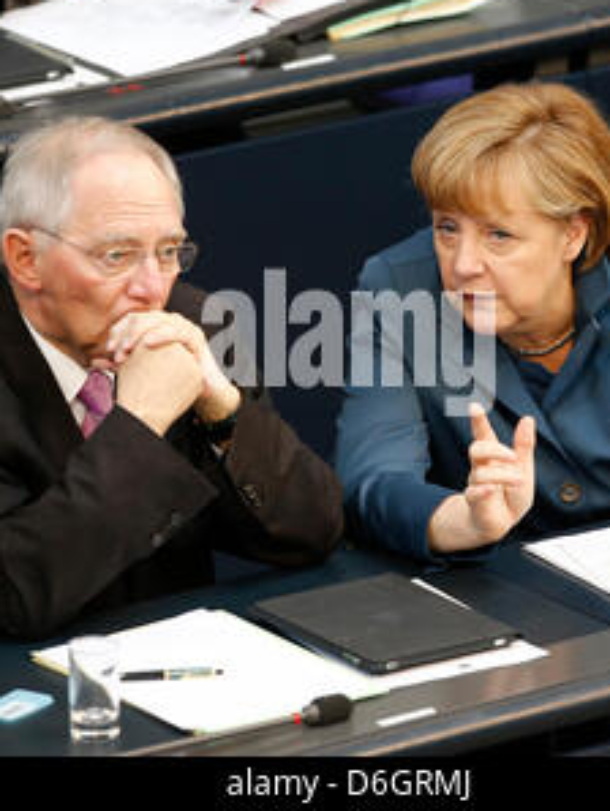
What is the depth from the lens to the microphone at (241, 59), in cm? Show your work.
Opposite edges: (170, 74), (293, 41)
Real size across the view ≈ 22.7 cm
Apparent size = sqrt((293 - 170)^2 + (74 - 41)^2) = 127 px
Focal length ≈ 4810 px
Distance = focal length * real size / apparent size = 4810 * 22.7 / 127 = 859.7 cm
